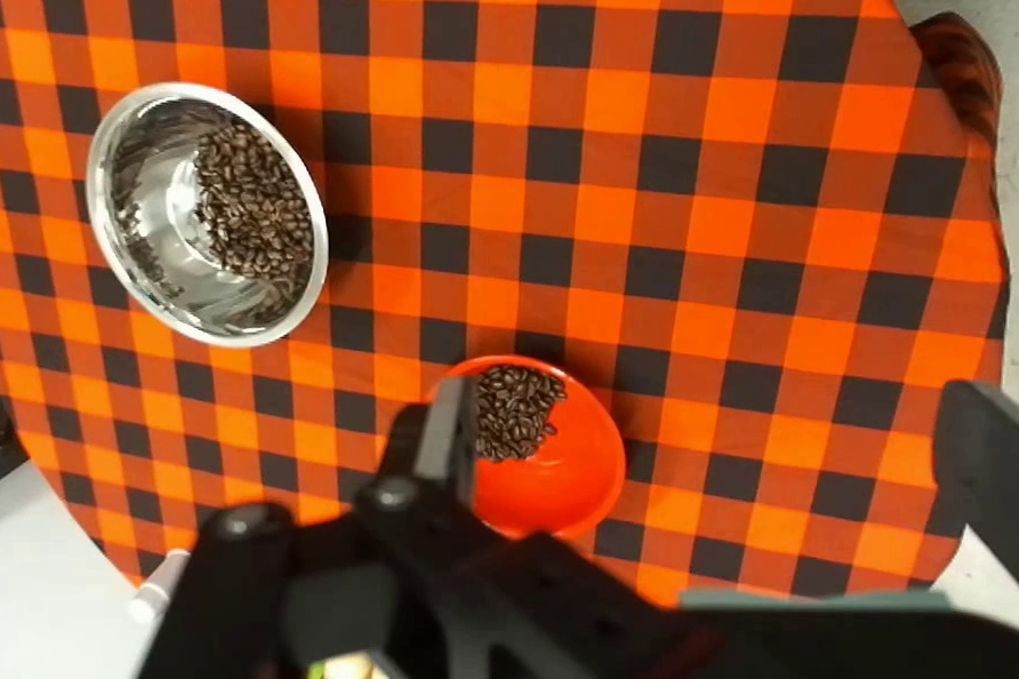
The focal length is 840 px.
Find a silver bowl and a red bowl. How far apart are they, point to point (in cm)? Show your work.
Silver bowl: pixel (219, 306), depth ≈ 66.6 cm
Red bowl: pixel (550, 492), depth ≈ 69.6 cm
Offset across the image ≈ 30.4 cm
Depth offset = 69.6 - 66.6 = 3.0 cm
Straight-line distance = √(offset across the image² + depth offset²) = √(30.4² + 3.0²) = 30.5 cm
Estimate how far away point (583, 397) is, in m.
0.613
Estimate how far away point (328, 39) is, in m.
0.607
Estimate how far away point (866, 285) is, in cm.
57.0
